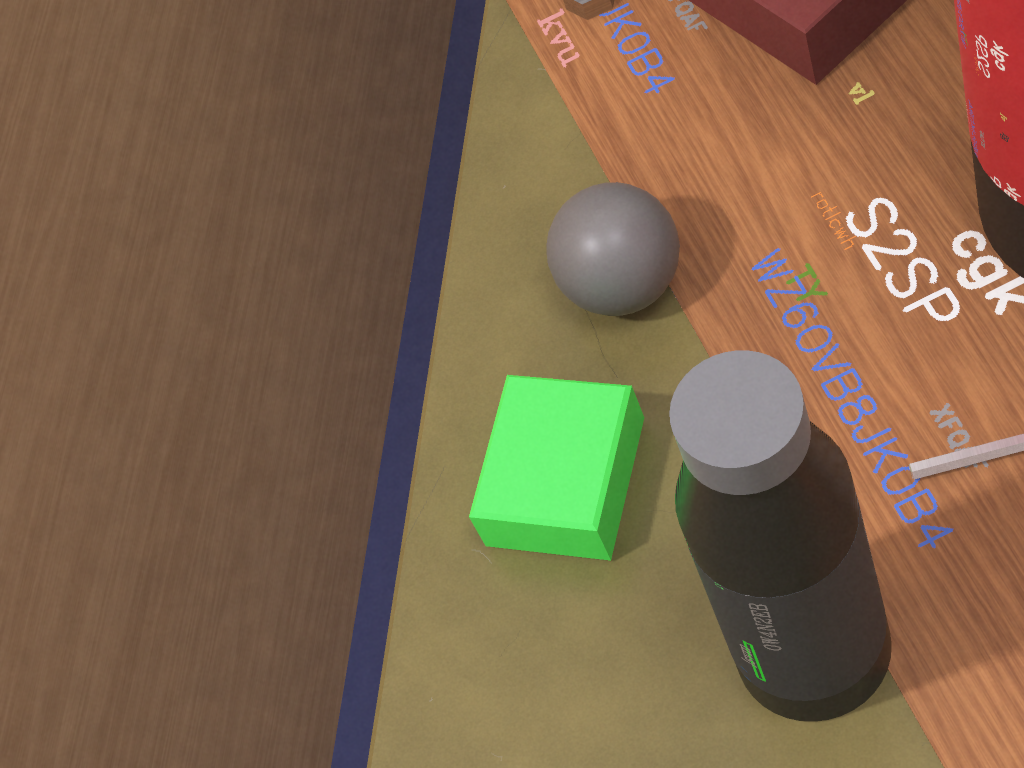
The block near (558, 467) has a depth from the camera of 63.0cm.
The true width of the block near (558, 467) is 4.2cm.
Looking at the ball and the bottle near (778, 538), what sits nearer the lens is the bottle.
